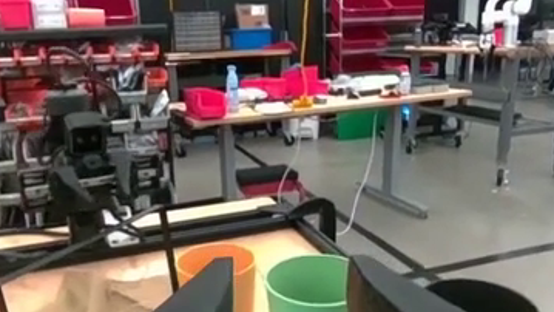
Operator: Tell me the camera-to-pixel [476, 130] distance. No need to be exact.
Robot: 4.9 m
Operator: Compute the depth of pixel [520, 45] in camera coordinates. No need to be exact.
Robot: 3.4 m
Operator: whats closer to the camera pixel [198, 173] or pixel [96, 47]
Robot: Pixel [96, 47]
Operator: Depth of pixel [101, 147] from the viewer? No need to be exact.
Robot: 0.6 m
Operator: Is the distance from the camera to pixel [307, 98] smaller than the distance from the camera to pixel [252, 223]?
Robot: Nope
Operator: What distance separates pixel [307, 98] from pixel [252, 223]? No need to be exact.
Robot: 1.8 m
